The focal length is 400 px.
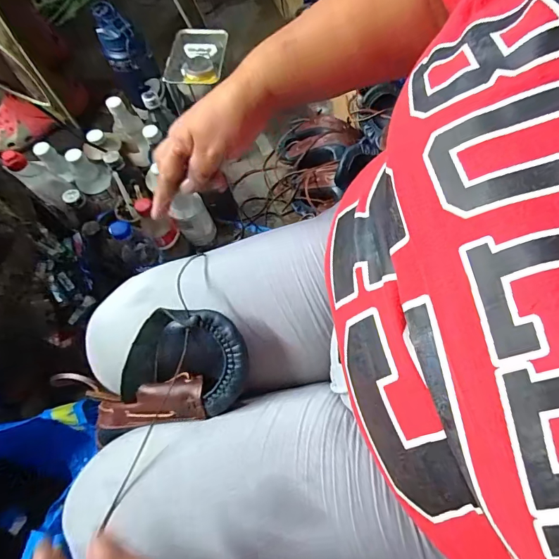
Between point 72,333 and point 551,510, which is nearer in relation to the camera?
point 551,510

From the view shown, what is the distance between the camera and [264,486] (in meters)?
0.296

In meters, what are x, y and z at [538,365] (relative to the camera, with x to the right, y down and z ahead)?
(0.089, 0.029, 0.127)

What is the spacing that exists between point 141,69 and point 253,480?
0.822 metres

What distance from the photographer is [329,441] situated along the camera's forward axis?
30.4cm

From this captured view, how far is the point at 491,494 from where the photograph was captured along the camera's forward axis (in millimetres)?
142

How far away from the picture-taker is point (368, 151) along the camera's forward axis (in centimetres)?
64.9

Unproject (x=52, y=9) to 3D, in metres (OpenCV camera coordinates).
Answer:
(-0.671, -0.818, 1.268)

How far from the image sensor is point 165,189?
0.386 m

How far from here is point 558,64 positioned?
0.130 meters

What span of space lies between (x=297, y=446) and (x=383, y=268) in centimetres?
16.3

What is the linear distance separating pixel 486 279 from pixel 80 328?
803 mm

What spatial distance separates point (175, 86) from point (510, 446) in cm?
83.8

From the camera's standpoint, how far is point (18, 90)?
36.81 inches

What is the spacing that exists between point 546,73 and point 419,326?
0.114 metres

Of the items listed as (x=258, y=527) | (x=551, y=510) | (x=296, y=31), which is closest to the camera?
(x=551, y=510)

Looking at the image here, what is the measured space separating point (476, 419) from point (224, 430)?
0.748ft

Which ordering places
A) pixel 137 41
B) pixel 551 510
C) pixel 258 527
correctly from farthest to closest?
pixel 137 41 > pixel 258 527 > pixel 551 510

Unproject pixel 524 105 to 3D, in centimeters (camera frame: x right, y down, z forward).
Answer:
(9.4, -6.7, 13.8)

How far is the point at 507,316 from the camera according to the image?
13.6 cm

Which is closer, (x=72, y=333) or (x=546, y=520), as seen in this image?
(x=546, y=520)

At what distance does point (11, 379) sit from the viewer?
773mm

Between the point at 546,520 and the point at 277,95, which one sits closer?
the point at 546,520
